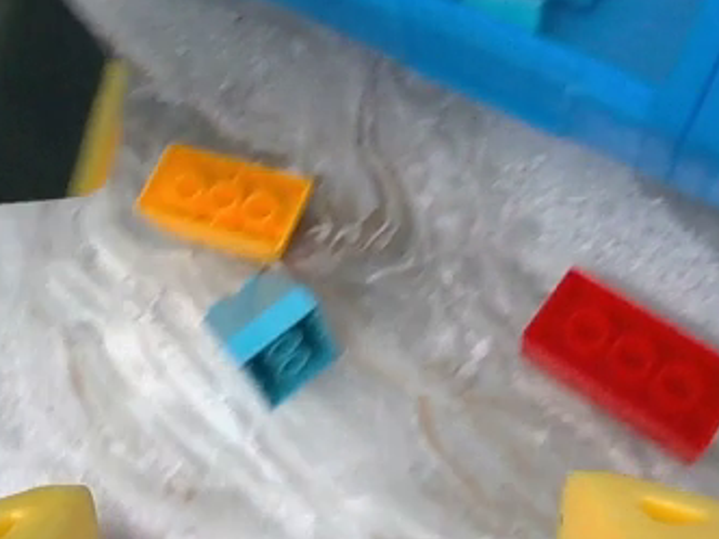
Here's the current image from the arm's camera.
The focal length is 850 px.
Prompt: A crop window starts centred on the image; to bring it closer to the red brick seen at x=637, y=362, should it slide left or right?
Response: Right

Prompt: Which side of the red brick seen at x=637, y=362, left or right from the camera's view, is farther from the orange brick seen at x=224, y=200 for a hand to reach in?
Response: Right

Prompt: Suppose a haze effect is added that grows stronger toward the bottom of the picture; which of the orange brick seen at x=224, y=200 or the red brick seen at x=637, y=362 looks hazier?
Response: The red brick

